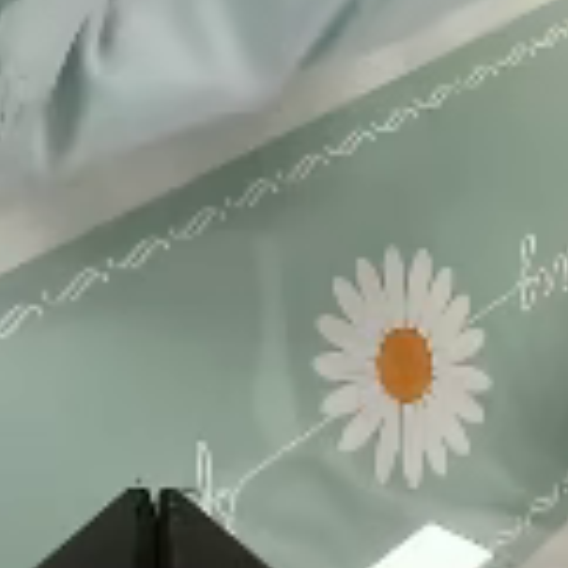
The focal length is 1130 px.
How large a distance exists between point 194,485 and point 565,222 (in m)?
0.289

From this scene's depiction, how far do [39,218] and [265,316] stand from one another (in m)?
0.118

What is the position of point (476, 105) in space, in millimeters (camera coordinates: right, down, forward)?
(102, -95, 621)

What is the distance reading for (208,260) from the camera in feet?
1.644

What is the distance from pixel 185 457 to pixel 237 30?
0.198 metres

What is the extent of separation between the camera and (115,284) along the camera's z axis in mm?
471

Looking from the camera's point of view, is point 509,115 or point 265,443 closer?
point 265,443

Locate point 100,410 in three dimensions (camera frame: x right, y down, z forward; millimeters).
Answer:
(-75, 52, 458)

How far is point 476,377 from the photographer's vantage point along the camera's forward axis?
597 mm

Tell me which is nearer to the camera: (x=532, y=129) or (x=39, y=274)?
(x=39, y=274)

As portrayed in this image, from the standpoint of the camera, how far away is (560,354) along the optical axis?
641mm

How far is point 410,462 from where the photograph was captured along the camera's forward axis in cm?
56.1

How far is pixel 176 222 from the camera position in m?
0.493

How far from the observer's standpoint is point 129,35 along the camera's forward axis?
19.29 inches

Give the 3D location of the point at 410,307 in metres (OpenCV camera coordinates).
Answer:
(0.063, 0.012, 0.574)

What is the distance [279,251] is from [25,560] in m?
0.186

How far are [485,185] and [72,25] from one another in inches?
9.84

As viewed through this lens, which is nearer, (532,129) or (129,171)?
(129,171)

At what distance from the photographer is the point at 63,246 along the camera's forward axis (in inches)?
18.02

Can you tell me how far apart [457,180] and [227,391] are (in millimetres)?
187

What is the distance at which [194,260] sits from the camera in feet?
1.629
